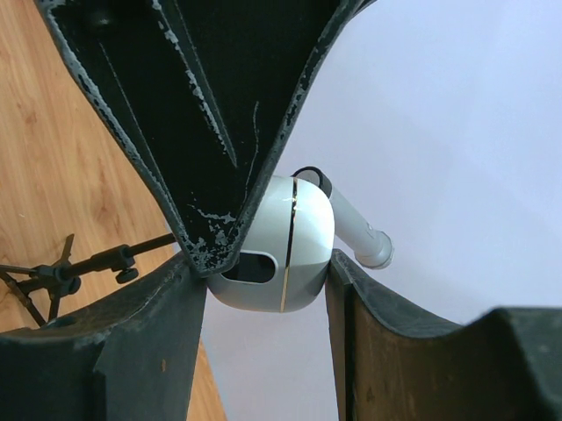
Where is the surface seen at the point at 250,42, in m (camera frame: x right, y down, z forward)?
(-0.007, -0.038, 0.084)

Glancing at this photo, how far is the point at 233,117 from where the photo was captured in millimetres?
92

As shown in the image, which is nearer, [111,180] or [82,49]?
[82,49]

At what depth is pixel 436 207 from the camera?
615 mm

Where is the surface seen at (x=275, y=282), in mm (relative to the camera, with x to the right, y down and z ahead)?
(-2, 23, 122)

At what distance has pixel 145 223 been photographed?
26.47 inches

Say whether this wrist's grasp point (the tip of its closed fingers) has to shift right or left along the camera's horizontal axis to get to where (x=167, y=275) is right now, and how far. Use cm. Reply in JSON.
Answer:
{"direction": "left", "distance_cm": 2.7}

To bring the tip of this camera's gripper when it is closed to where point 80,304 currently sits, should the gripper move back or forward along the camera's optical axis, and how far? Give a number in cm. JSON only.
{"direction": "forward", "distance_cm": 34.1}

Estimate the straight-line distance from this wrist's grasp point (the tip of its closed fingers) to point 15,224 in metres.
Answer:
0.422

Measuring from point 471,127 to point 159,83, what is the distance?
621mm

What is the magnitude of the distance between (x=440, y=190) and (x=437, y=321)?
1.929 feet

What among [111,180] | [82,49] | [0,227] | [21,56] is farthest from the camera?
[111,180]

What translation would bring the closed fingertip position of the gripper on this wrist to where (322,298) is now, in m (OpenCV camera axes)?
(0.080, 0.139, 0.518)

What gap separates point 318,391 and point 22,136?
0.614m

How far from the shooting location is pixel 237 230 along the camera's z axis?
4.19 inches

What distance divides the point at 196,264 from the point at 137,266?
55.4 cm

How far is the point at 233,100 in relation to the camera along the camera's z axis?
0.090 metres

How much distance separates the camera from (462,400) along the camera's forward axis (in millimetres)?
41

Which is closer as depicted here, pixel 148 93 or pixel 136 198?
pixel 148 93

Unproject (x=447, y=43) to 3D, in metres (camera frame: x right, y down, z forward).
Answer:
(0.270, -0.271, 0.605)

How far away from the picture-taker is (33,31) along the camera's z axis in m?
0.563

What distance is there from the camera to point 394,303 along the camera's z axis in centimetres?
8.7

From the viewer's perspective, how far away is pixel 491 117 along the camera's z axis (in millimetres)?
592

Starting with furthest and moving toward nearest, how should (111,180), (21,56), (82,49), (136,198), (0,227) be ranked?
1. (136,198)
2. (111,180)
3. (21,56)
4. (0,227)
5. (82,49)

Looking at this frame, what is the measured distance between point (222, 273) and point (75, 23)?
0.254 feet

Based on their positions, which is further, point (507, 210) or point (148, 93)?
point (507, 210)

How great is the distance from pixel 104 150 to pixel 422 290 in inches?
22.88
